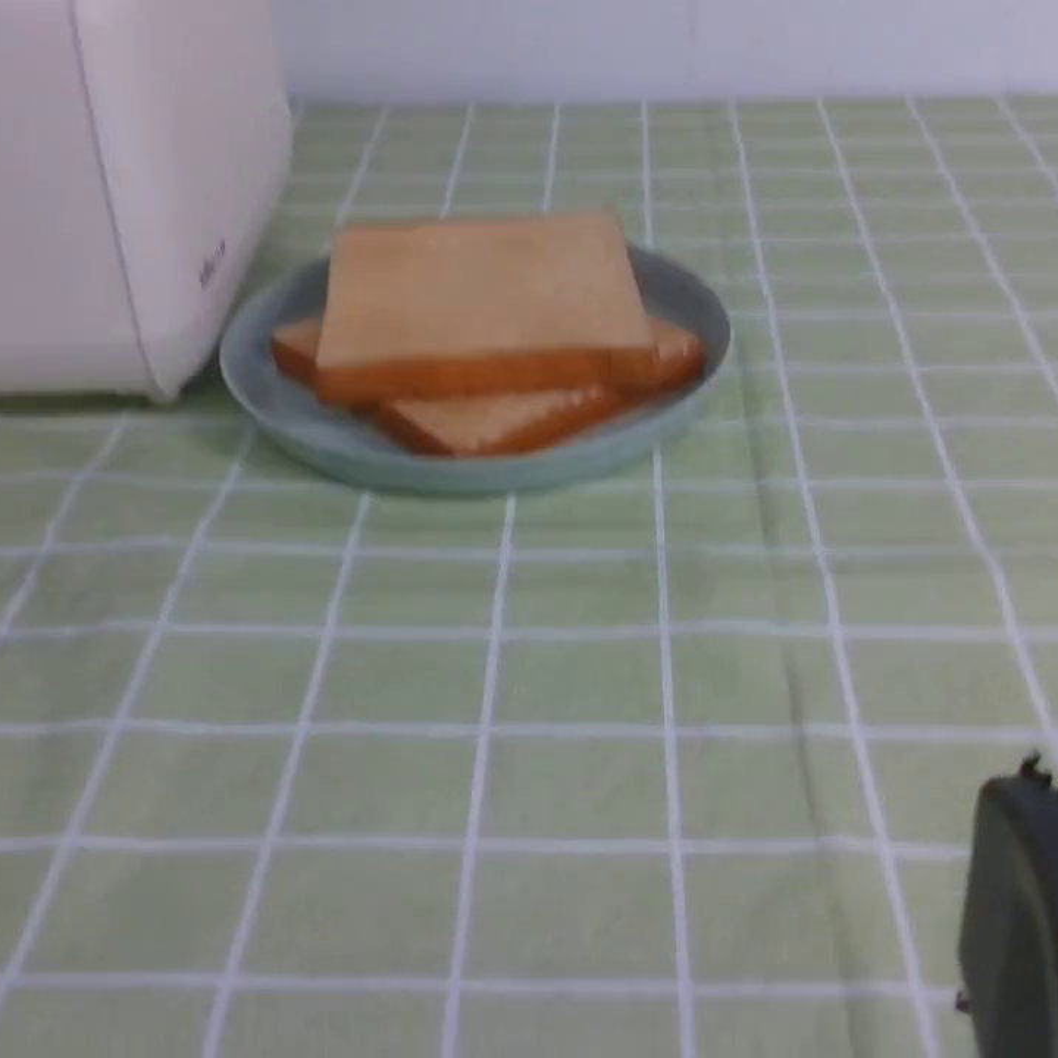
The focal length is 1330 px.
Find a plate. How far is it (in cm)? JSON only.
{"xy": [326, 438], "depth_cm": 46.7}
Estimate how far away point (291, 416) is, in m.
0.48
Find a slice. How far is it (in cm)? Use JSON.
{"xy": [478, 306], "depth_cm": 48.3}
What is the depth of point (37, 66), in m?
0.40
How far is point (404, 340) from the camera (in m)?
0.46
